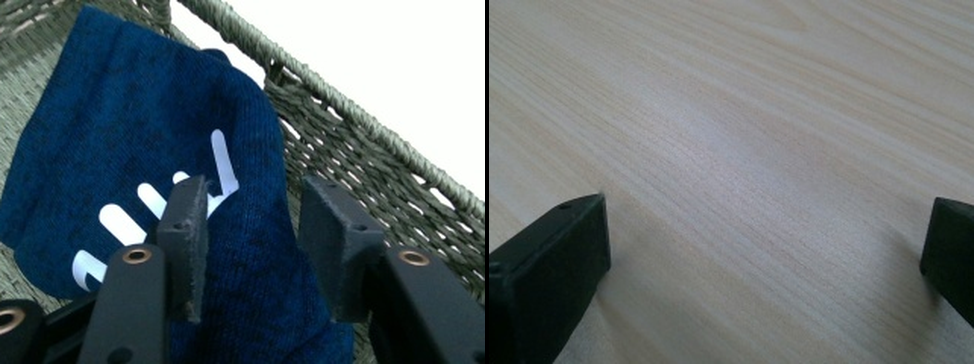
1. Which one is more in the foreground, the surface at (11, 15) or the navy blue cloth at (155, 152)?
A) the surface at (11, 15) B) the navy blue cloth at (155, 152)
B
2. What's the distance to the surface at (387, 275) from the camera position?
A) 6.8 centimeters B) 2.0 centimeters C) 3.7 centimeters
A
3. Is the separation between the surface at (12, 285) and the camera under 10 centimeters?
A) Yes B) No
B
